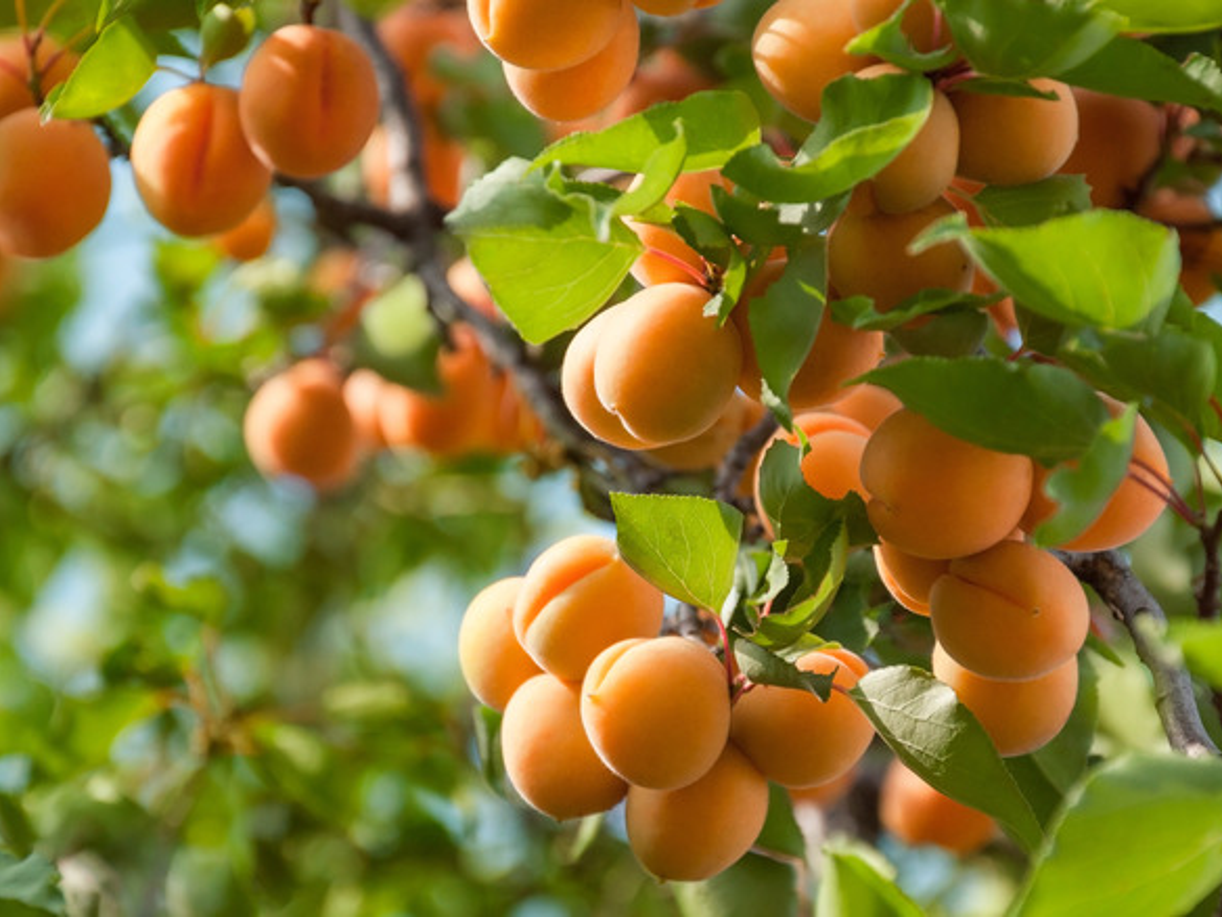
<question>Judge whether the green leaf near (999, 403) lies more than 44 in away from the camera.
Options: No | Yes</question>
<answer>No</answer>
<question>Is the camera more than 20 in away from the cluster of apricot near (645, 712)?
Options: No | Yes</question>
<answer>Yes</answer>
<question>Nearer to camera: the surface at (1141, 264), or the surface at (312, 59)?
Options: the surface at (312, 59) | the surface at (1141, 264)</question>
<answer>the surface at (1141, 264)</answer>
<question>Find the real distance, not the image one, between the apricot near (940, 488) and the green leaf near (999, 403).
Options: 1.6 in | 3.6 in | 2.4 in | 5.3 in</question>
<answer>1.6 in</answer>
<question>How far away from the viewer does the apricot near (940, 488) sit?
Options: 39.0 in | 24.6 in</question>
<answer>24.6 in</answer>
